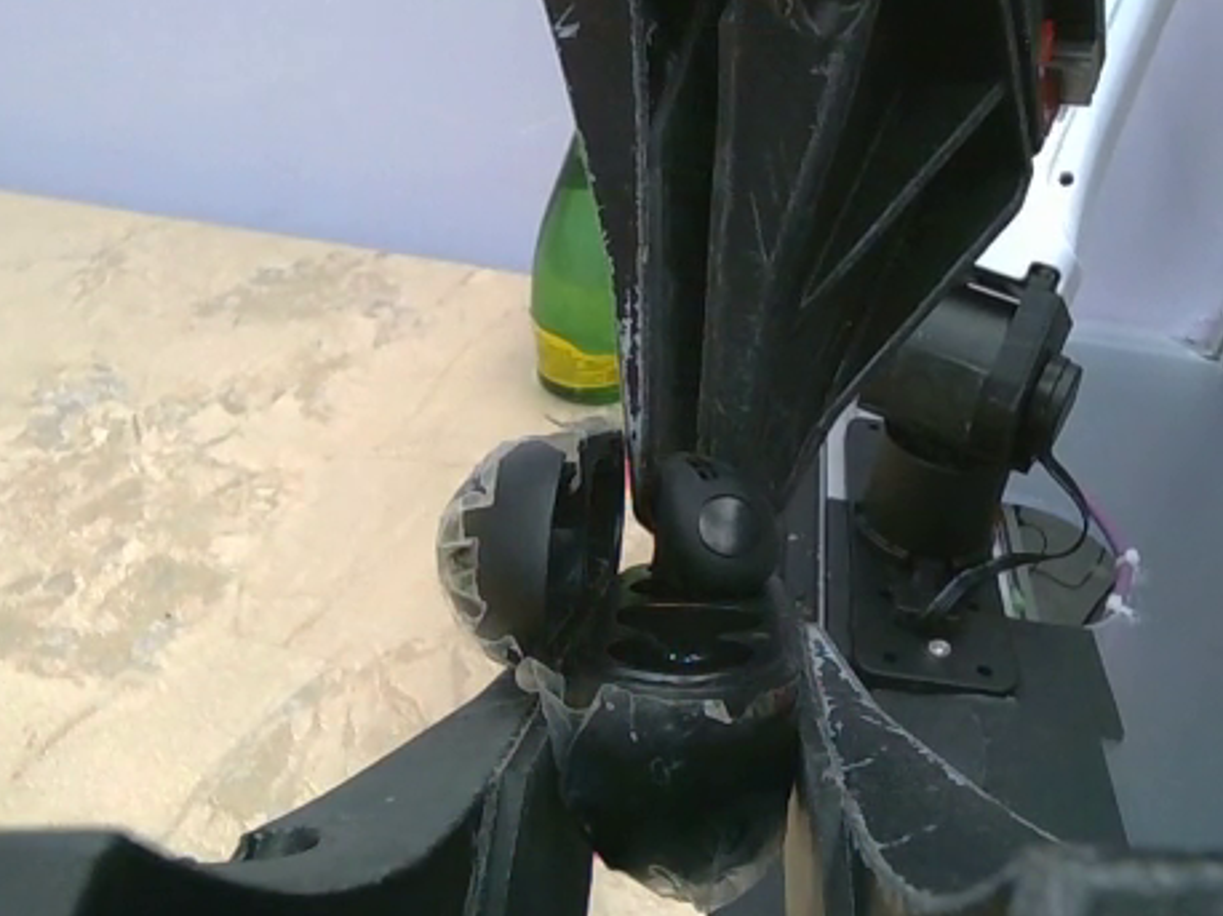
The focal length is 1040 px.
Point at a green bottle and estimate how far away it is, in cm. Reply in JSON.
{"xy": [578, 295], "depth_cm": 54.2}
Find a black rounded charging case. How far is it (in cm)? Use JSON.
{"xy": [679, 810], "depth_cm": 10.5}
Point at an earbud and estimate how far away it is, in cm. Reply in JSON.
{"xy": [722, 527], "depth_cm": 13.3}
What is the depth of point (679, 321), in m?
0.138
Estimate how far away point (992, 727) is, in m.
0.419
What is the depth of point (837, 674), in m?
0.120
